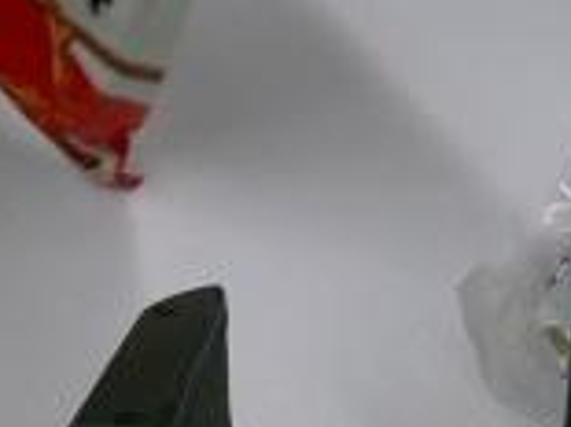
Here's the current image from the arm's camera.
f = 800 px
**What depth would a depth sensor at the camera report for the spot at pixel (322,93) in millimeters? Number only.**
317

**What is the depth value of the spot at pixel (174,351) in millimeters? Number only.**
87

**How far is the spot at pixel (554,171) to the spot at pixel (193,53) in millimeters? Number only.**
159

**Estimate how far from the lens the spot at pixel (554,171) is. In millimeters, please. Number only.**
270

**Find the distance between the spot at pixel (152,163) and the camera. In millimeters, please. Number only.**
301

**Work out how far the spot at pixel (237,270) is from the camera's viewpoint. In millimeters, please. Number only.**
259

